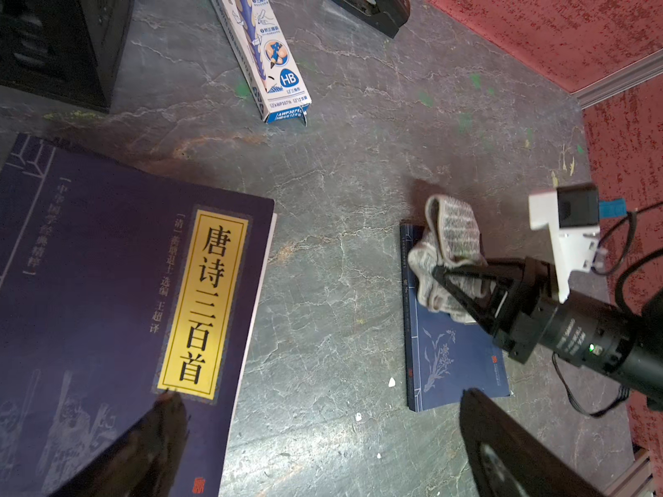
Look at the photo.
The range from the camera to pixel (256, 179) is 24.5 cm.
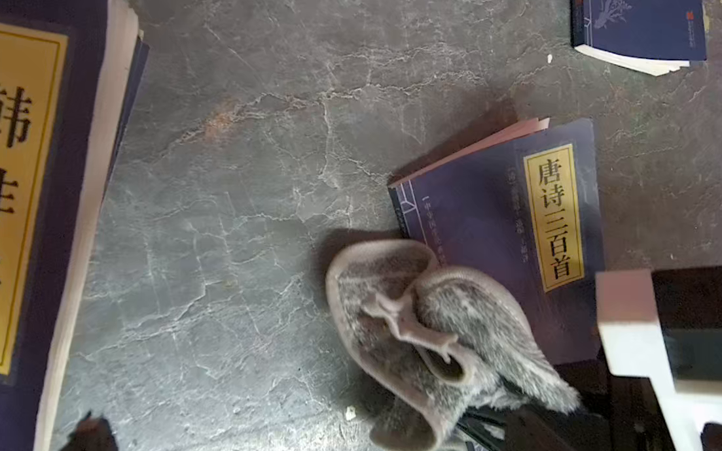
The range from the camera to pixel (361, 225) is 25.5 cm.
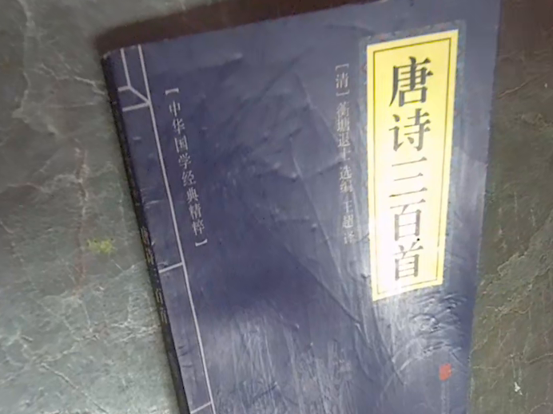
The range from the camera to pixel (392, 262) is 22.7 cm.
